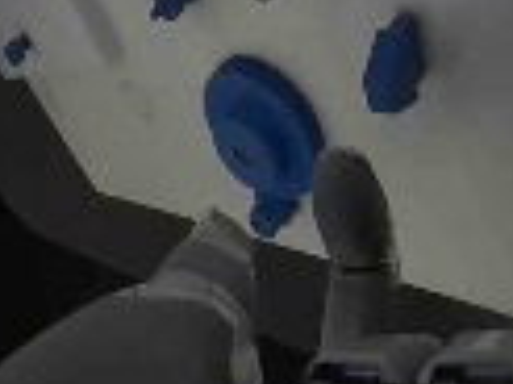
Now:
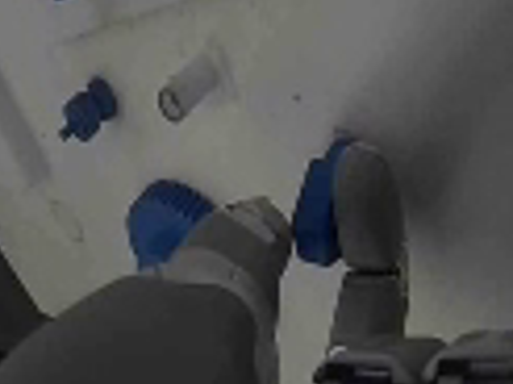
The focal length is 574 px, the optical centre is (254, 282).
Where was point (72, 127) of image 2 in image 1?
[160, 8]
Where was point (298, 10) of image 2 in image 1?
out of view
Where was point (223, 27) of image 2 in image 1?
out of view
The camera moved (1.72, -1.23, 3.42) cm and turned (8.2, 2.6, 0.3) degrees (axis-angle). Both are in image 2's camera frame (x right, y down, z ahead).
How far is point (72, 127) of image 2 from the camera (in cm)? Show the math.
Match in image 1: (160, 8)
Lens distortion: too large to triangulate
Depth by eye ≈ 20.2 cm
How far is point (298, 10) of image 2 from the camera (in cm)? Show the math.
Match in image 1: out of view, so can't triangulate
Depth by eye ≈ 13.6 cm
